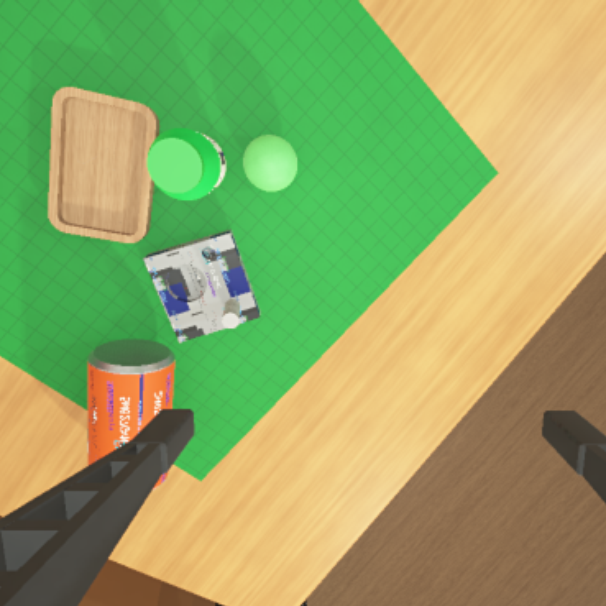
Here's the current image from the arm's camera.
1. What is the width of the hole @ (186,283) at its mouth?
3.2 cm
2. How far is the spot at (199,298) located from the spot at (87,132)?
15.0 cm
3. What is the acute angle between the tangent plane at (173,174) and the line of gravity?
90 deg
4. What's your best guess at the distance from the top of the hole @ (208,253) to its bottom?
1.1 cm
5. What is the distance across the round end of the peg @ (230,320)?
1.3 cm
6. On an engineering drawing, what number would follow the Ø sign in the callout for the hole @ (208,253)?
1.1 cm
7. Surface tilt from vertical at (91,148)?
90 deg
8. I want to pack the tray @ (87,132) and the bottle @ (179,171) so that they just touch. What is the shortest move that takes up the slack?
1.0 cm
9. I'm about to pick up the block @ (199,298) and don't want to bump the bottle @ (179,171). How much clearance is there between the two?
3.5 cm
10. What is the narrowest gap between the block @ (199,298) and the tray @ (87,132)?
1.3 cm
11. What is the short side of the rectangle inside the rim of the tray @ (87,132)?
5.9 cm
